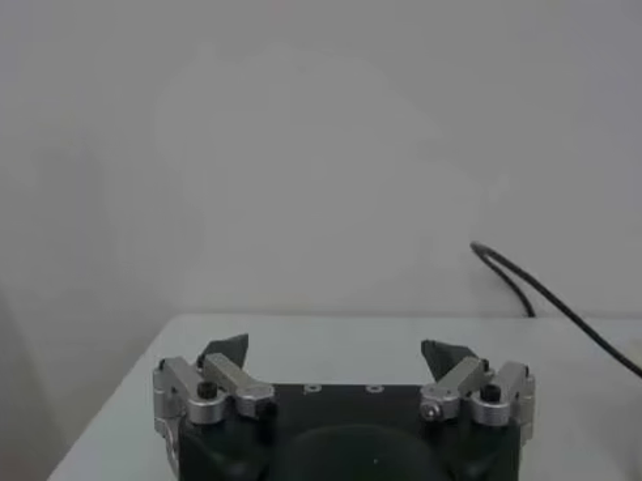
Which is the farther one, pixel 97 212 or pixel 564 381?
pixel 97 212

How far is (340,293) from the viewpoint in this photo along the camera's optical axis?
1.716 ft

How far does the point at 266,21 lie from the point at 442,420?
415mm

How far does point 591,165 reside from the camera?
0.47m

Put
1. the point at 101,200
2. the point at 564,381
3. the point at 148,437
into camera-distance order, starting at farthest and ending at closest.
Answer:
the point at 101,200
the point at 564,381
the point at 148,437

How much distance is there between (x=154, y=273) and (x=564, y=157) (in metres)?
0.48

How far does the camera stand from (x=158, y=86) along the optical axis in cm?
45.1

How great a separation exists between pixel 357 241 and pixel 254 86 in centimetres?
20.4

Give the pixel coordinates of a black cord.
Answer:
(561, 307)

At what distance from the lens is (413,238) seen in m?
0.50

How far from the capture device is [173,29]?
0.43 meters

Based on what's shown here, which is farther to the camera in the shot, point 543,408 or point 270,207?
point 270,207

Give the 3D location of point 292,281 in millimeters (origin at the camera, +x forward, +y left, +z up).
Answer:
(518, 35, -49)

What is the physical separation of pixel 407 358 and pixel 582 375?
0.17 metres

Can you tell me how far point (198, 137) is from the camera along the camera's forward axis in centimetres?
46.7

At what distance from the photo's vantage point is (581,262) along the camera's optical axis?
1.665 ft

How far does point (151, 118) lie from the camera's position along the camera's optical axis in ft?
1.51

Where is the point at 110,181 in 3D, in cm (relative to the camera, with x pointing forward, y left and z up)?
(47.9, 23.8, 6.7)
